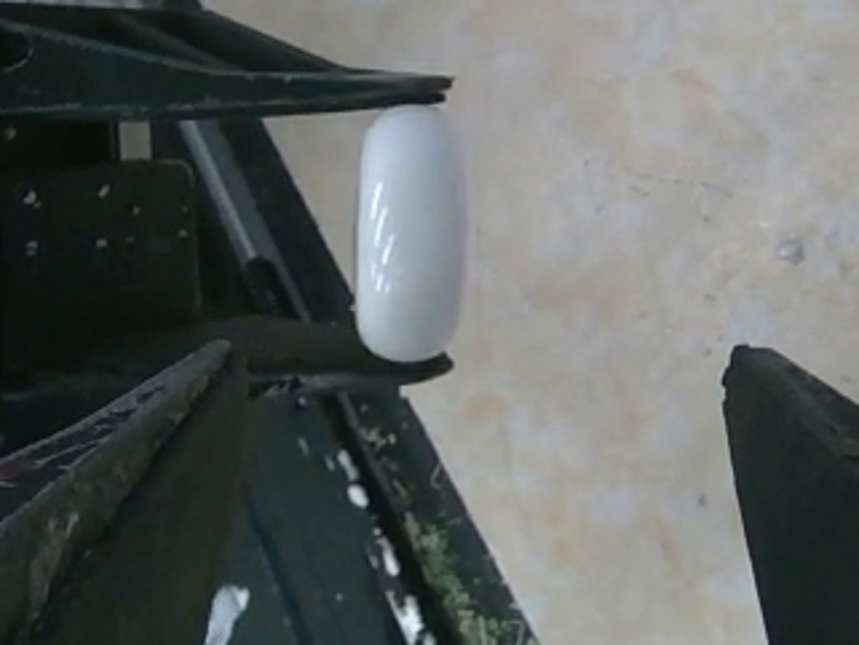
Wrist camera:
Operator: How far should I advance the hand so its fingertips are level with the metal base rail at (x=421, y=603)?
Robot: approximately 7.4 centimetres
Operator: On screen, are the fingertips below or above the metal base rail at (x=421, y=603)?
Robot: above
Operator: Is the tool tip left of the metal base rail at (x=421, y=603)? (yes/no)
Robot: no
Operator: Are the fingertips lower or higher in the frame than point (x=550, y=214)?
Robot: lower
